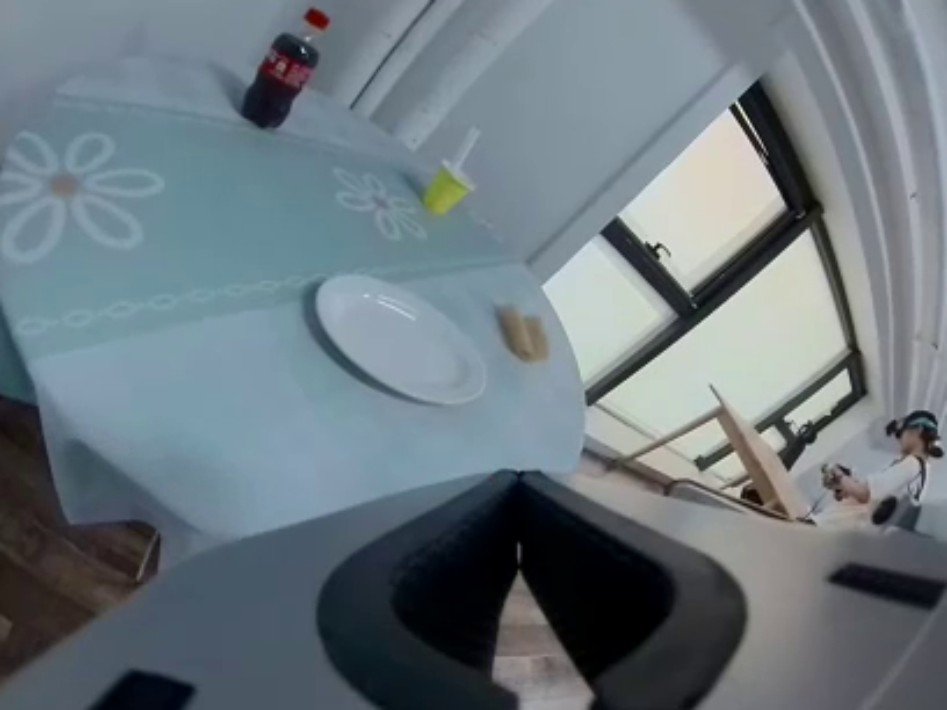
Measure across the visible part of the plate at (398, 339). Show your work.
Actual span ≈ 17.3 cm
Edge pixels: (316, 289), (481, 392)
Span in the image = √((481 - 316)² + (392 - 289)²) = 195 px
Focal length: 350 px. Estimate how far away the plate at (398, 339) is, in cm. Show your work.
Distance from the camera = focal length × actual span / span in the image = 350 × 17.3 / 195 = 31.1 cm
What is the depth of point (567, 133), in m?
0.97
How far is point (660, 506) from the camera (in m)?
0.08
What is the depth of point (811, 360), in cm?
218.1
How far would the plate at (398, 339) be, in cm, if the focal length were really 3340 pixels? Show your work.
Distance from the camera = focal length × actual span / span in the image = 3340 × 17.3 / 195 = 296.3 cm
